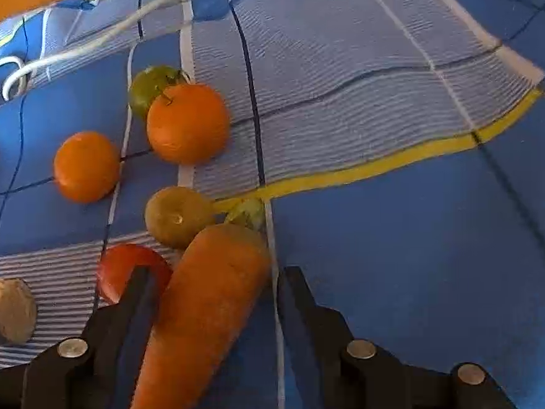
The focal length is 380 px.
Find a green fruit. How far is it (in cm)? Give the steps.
Position in the image: (151, 81)
Edges: (130, 106), (171, 66)
Apparent size = √((171 - 130)² + (106 - 66)²) = 57 px
Physical size ≈ 3.1 cm
Depth = focal length × physical size / apparent size = 380 × 3.1 / 57 = 20.7 cm
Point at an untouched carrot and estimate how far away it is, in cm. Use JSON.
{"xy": [219, 277], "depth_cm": 10.9}
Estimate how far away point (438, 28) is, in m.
0.173
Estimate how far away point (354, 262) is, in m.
0.124
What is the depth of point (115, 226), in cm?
17.9
